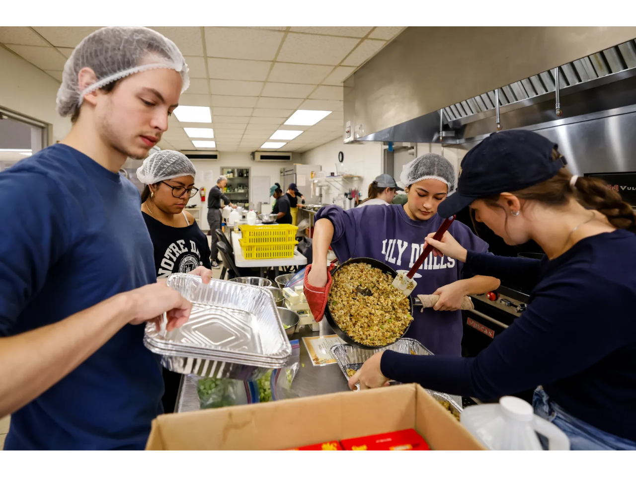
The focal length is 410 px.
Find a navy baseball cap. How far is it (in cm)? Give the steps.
Position in the image: (502, 167)
Edges: (437, 206), (554, 143)
Span in the image = √((554 - 437)² + (206 - 143)²) = 133 px
Real span ≈ 24.2 cm
Distance = focal length × real span / span in the image = 410 × 24.2 / 133 = 74.6 cm
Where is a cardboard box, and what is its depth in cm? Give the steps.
Position in the image: (313, 425)
Edges: (151, 433), (453, 417)
Span in the image = √((453 - 151)² + (433 - 417)²) = 302 px
Real span ≈ 47.9 cm
Distance = focal length × real span / span in the image = 410 × 47.9 / 302 = 65.0 cm
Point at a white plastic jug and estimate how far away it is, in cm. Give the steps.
Position in the image: (511, 426)
Edges: (461, 415), (568, 438)
Span in the image = √((568 - 461)² + (438 - 415)²) = 109 px
Real span ≈ 15.1 cm
Distance = focal length × real span / span in the image = 410 × 15.1 / 109 = 56.8 cm
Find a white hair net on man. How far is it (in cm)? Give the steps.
Position in the image: (116, 61)
Edges: (61, 79), (174, 43)
Span in the image = √((174 - 61)² + (79 - 43)²) = 119 px
Real span ≈ 22.2 cm
Distance = focal length × real span / span in the image = 410 × 22.2 / 119 = 76.5 cm
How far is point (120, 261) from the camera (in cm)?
77.0
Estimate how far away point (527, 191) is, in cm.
77.1
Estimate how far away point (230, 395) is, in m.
0.891
